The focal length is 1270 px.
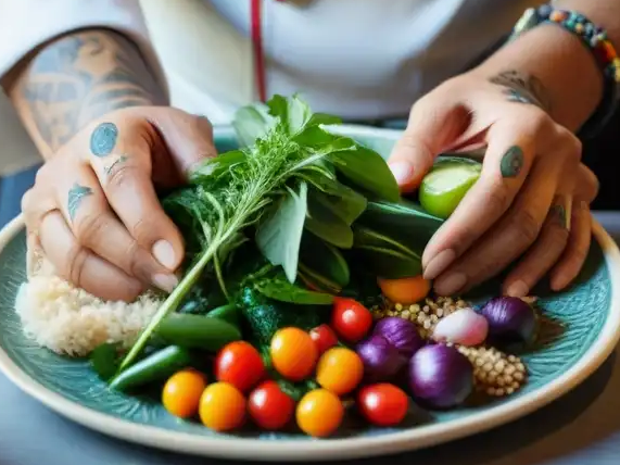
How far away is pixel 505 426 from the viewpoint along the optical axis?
0.92 m

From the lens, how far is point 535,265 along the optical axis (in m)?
1.07

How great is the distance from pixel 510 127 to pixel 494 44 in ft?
1.22

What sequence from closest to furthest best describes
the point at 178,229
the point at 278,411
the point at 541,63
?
the point at 278,411 → the point at 178,229 → the point at 541,63

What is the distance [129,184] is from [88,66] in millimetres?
242

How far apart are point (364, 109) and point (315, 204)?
1.44 feet

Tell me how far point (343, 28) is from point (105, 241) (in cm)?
47

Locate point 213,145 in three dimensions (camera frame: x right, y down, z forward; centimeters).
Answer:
(-8, -8, 112)

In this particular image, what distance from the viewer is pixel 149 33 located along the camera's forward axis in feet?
4.50

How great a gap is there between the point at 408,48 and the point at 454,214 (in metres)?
0.38

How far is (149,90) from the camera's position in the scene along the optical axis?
4.06 feet

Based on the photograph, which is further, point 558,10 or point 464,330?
point 558,10

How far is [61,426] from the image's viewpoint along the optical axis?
0.93m

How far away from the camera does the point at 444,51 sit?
141 cm

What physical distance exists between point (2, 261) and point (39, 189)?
70 millimetres

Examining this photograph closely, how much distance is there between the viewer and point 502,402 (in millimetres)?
910

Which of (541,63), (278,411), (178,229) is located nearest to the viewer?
(278,411)

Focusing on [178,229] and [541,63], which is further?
[541,63]

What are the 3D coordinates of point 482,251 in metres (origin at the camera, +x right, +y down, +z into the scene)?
(0.14, 0.02, 1.06)

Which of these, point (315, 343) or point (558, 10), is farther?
point (558, 10)

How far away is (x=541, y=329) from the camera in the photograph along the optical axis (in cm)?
102

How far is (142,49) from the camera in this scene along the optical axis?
1.27m

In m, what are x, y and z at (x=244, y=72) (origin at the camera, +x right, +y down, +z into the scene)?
(-0.07, -0.18, 1.45)
